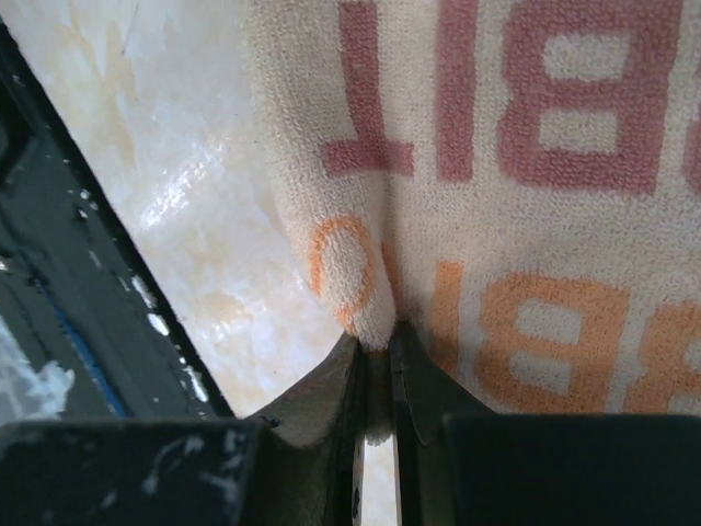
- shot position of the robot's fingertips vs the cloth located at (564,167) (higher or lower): lower
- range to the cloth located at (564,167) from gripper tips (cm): 7.3
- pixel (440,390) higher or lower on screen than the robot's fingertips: lower
